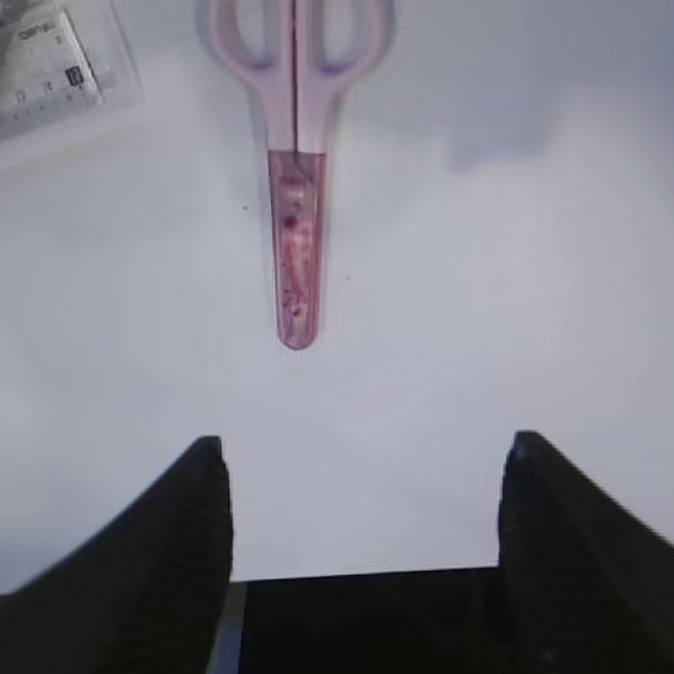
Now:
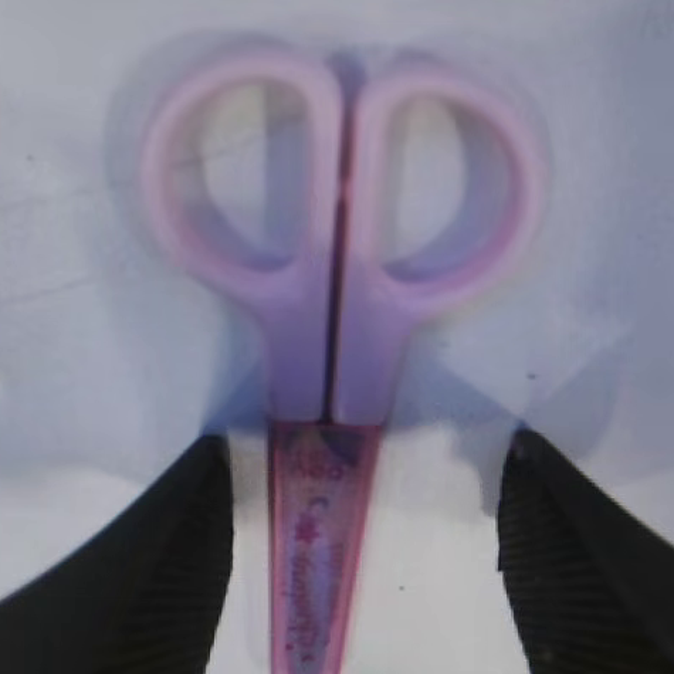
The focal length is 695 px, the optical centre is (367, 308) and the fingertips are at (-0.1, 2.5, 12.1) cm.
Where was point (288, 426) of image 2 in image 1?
[277, 153]
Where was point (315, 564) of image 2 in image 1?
[296, 244]
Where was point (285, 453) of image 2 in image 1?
[276, 170]
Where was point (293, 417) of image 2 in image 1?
[278, 148]
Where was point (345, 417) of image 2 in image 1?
[304, 148]
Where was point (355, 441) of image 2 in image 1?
[310, 163]
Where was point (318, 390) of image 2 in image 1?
[290, 132]
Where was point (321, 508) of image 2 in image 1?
[296, 207]
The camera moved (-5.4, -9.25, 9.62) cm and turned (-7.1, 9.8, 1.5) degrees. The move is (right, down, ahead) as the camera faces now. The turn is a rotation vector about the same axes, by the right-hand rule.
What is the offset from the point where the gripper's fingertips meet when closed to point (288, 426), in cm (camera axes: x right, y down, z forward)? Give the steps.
Same point in image 1: (277, 153)
Lens distortion: small
With the camera's turn undone = (277, 153) rotated by (7.1, -9.8, -1.5) degrees = (141, 55)
Disparity in y = 55 - 426 = -371 px
Pixels from centre = 55 - 308 = -253 px
Depth = (focal length * move down - pixels from centre * move ahead) / disparity = (695 * (-9.25) - (-253) * 9.62) / (-371) = (-6428.75 - (-2433.86)) / (-371) = -3994.89 / (-371) = 10.8 cm
Right of the camera = (x - centre x) * depth / focal length = (288 - 367) * 10.8 / 695 = -1.2 cm
Down from the camera = (y - centre y) * depth / focal length = (426 - 308) * 10.8 / 695 = 1.8 cm
From the fingertips = (right, down, depth) - fingertips = (-1.2, 1.8, 10.8) - (-0.1, 2.5, 12.1) = (-1.1, -0.7, -1.3) cm
Between the fingers? maybe
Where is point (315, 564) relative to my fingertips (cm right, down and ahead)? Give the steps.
Same point in image 1: (296, 244)
Lens distortion: small
With the camera's turn undone = (296, 244) rotated by (7.1, -9.8, -1.5) degrees = (167, 155)
Disparity in y = 155 - 564 = -409 px
Pixels from centre = 155 - 308 = -153 px
Depth = (focal length * move down - pixels from centre * move ahead) / disparity = (695 * (-9.25) - (-153) * 9.62) / (-409) = (-6428.75 - (-1471.86)) / (-409) = -4956.89 / (-409) = 12.1 cm
Right of the camera = (x - centre x) * depth / focal length = (315 - 367) * 12.1 / 695 = -0.9 cm
Down from the camera = (y - centre y) * depth / focal length = (564 - 308) * 12.1 / 695 = 4.5 cm
From the fingertips = (right, down, depth) - fingertips = (-0.9, 4.5, 12.1) - (-0.1, 2.5, 12.1) = (-0.8, 2.0, 0.0) cm
Between the fingers? maybe
